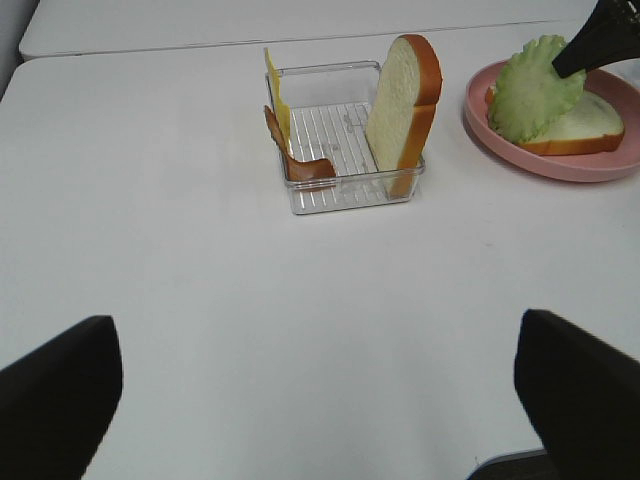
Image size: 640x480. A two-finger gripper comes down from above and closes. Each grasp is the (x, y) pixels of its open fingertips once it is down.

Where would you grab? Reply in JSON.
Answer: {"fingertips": [[267, 185], [348, 171]]}

